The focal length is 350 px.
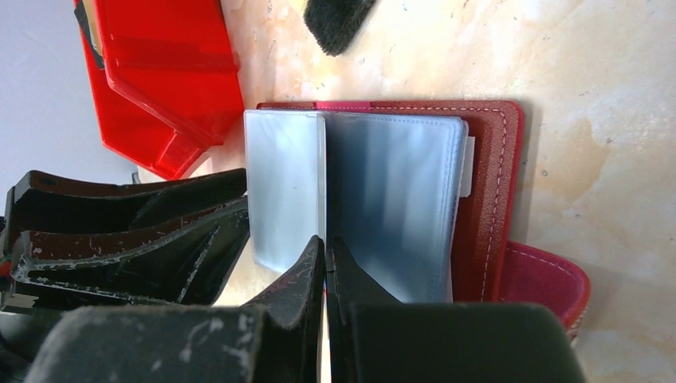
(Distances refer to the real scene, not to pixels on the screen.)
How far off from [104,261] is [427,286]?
14.4 centimetres

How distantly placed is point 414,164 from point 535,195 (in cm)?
3.7

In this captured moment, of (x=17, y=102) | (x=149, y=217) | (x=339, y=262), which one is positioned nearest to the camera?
(x=339, y=262)

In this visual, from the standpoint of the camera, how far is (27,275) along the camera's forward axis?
13.9cm

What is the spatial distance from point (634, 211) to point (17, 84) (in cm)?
76.0

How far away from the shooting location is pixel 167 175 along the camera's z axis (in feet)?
0.960

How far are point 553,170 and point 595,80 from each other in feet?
0.078

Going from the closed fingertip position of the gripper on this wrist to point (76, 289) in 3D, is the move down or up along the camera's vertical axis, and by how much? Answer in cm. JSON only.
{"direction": "down", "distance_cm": 2.2}

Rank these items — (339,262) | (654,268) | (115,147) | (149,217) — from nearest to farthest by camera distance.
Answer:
(654,268) → (339,262) → (149,217) → (115,147)

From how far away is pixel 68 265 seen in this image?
0.482 feet

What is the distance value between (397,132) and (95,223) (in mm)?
183

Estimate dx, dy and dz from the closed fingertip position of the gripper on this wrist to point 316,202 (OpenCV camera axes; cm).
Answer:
(-0.6, -1.7, 1.1)

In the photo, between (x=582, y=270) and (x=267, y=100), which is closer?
(x=582, y=270)

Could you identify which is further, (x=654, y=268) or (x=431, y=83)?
(x=431, y=83)

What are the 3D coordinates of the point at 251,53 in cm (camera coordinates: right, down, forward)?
(-5.6, -9.0, 22.1)

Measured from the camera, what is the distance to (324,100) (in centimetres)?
16.8

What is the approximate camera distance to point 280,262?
0.619ft

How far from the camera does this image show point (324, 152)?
5.84 inches

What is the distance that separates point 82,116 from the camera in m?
0.606

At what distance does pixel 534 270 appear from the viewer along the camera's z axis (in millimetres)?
100

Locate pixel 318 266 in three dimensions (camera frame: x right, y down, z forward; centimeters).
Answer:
(-0.6, 2.3, 10.8)

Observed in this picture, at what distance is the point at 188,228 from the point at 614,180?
183 mm

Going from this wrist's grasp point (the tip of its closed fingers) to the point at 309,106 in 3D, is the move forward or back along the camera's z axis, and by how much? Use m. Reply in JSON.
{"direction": "forward", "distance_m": 0.029}

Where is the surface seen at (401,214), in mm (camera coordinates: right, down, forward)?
(22, 7, 121)

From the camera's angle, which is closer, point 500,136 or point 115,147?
point 500,136

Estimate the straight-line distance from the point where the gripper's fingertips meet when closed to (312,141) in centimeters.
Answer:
4.5

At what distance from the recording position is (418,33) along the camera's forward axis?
120 mm
